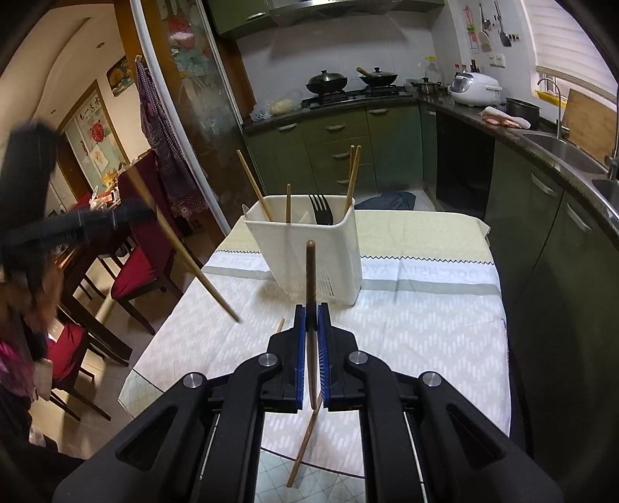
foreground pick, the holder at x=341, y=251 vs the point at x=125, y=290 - the holder at x=341, y=251
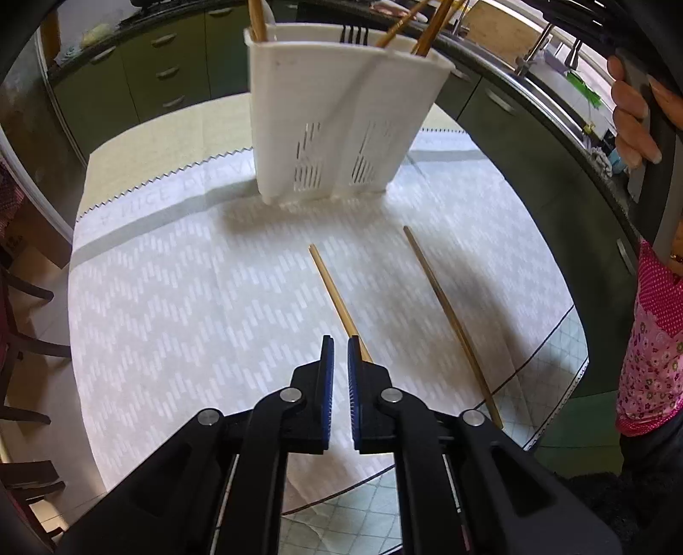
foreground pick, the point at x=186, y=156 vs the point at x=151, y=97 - the point at x=186, y=156
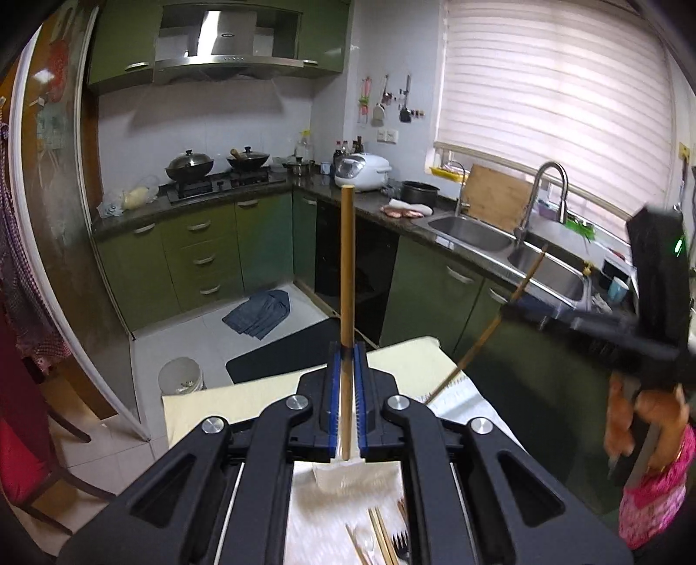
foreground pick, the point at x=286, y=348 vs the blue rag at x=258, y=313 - the point at x=286, y=348
